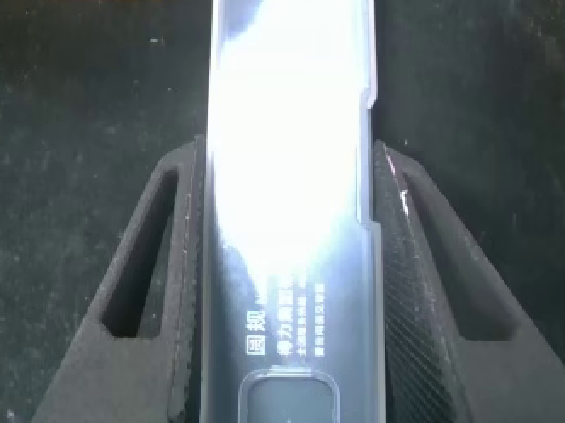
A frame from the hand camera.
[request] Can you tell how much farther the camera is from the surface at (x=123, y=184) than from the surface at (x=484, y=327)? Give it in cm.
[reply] Around 3.5 centimetres deeper.
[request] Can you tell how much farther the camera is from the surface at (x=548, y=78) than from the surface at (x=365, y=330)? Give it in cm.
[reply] Around 2.4 centimetres deeper.
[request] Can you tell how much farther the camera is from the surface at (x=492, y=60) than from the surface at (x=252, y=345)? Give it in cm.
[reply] Around 2.7 centimetres deeper.
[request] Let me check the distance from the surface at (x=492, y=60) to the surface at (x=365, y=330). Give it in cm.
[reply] 7.2 centimetres
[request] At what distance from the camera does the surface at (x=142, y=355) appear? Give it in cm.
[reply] Roughly 7.8 centimetres from the viewpoint.
